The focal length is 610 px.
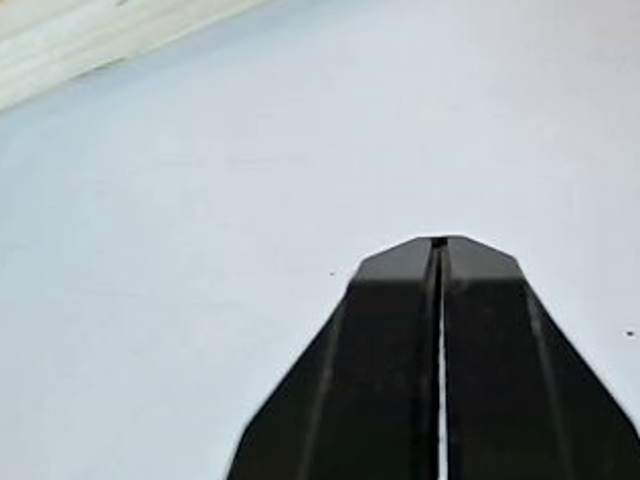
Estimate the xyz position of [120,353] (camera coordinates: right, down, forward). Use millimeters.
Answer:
(-46, 27, 158)

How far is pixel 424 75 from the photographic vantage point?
15.0 centimetres

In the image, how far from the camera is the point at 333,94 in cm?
15.7

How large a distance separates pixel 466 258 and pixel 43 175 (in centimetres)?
13.6

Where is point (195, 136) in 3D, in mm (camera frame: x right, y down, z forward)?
(-32, -27, 167)

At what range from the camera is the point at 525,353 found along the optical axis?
64 millimetres

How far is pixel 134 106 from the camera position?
0.176 metres

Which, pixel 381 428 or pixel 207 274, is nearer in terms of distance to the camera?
pixel 381 428

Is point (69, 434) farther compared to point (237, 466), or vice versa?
point (69, 434)

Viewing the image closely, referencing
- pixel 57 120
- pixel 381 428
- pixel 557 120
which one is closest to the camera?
pixel 381 428

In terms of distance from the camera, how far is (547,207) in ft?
0.430

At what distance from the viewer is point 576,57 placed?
0.138m

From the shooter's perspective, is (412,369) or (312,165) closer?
(412,369)

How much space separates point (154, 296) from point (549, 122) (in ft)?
0.340

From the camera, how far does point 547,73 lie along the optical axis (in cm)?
13.9

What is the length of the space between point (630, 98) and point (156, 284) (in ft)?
0.400

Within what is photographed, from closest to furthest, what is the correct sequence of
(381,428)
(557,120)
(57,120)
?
(381,428) → (557,120) → (57,120)

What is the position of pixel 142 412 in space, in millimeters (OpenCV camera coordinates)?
(-39, 39, 152)

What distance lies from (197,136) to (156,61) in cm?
2.8

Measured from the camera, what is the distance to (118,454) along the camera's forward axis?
151 mm

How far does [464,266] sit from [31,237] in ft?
0.437

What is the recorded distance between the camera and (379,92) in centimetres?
15.3

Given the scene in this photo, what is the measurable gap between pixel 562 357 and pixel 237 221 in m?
0.106
